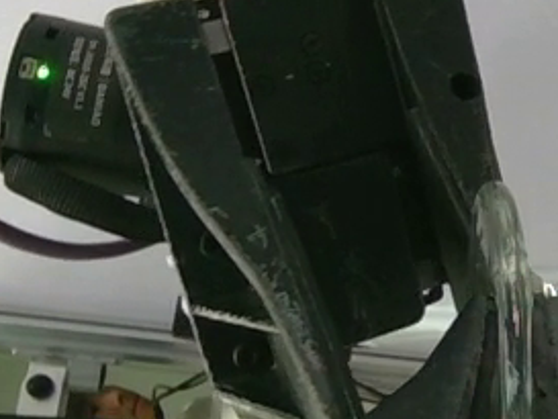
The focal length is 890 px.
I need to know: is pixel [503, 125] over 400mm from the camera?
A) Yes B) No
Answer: A
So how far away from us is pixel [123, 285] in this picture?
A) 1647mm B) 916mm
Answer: B
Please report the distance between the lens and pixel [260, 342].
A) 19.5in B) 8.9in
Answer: B
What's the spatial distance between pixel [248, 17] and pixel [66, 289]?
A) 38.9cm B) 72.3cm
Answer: B
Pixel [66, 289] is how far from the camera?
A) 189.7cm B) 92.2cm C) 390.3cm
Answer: B
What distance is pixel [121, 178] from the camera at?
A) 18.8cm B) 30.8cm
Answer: B
